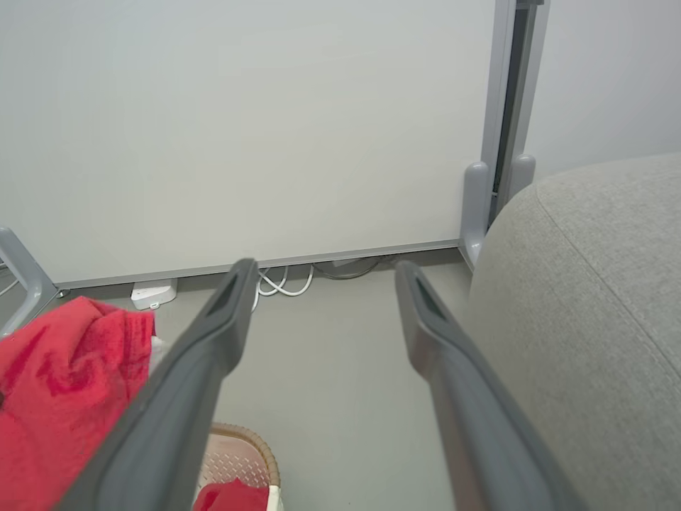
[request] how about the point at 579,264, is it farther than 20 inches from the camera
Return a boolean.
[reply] False
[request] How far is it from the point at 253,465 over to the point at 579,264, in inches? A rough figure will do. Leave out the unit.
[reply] 15
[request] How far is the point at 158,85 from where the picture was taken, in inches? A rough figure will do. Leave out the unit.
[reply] 20
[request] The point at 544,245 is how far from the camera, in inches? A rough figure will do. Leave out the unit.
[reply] 12
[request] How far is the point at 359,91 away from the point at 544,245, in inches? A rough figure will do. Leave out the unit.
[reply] 15
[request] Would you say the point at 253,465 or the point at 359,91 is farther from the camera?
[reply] point at 359,91
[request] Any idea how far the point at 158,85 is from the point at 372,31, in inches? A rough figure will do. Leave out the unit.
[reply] 13
